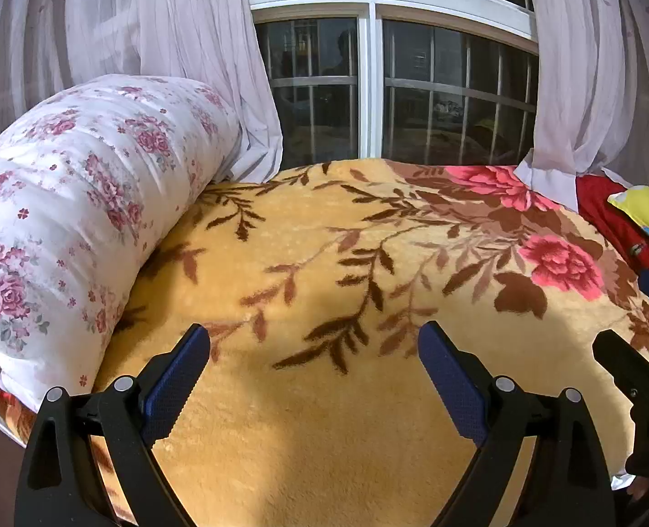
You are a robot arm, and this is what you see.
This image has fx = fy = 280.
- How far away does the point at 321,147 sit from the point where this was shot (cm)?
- roughly 72.8 cm
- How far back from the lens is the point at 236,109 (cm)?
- roughly 53.9 cm
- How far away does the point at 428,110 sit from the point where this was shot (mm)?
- roughly 638 mm
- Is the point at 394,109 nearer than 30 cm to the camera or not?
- nope
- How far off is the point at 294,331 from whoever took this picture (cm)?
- roughly 27.5 cm
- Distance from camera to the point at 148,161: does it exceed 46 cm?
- nope
